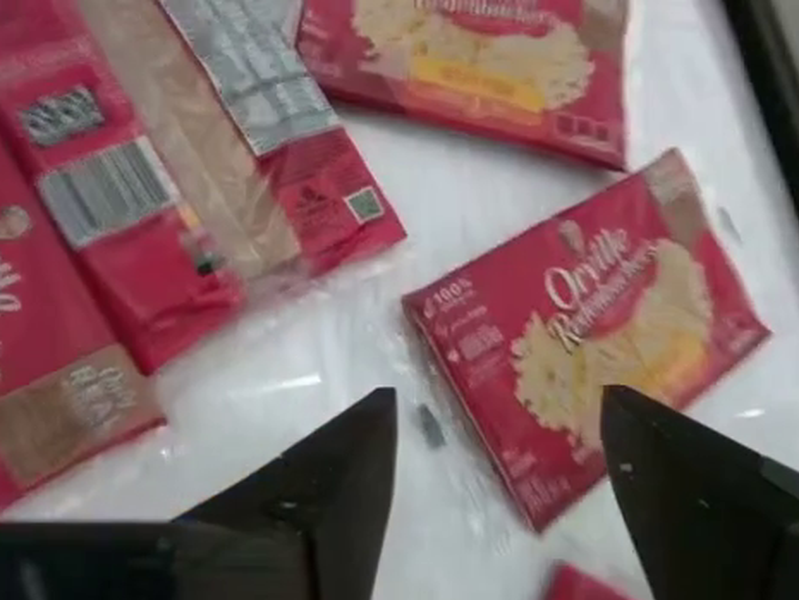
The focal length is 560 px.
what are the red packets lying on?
a shiny white surface

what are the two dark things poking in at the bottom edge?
black gripper fingers

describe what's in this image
Several red Orville Redenbacher's popcorn packets are scattered on a shiny white surface, with two black gripper fingers reaching in from the bottom.

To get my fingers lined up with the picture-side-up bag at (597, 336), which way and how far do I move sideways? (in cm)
5.1 right

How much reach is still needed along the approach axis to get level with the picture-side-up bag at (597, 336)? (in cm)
11.3

